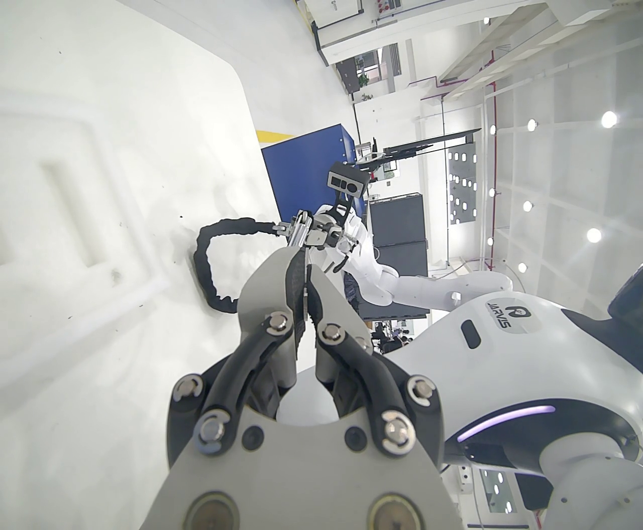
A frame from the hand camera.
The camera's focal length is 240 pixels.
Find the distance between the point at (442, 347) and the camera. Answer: 17.1 inches
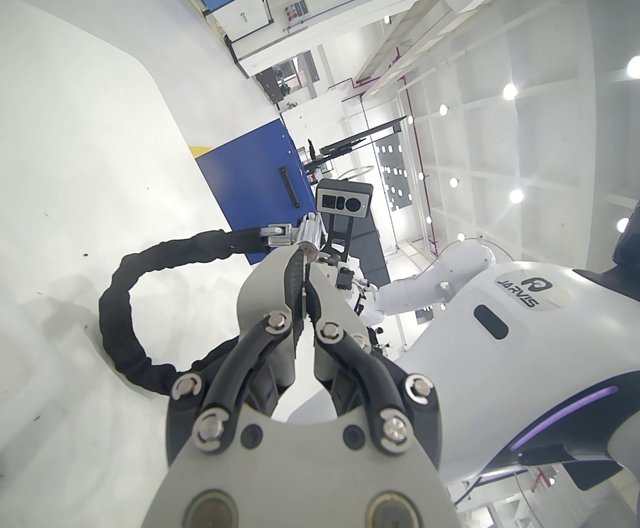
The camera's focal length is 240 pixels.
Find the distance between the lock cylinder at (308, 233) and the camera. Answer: 6.4 inches
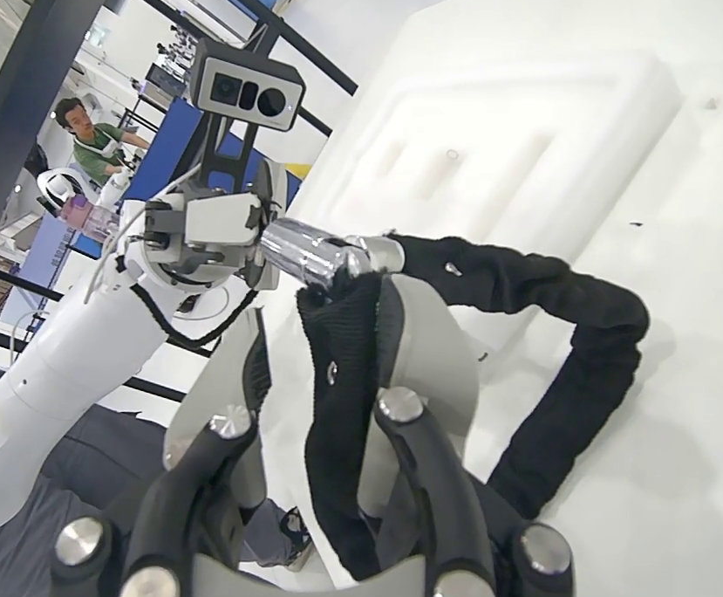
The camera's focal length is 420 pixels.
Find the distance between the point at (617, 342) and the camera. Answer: 8.1 inches
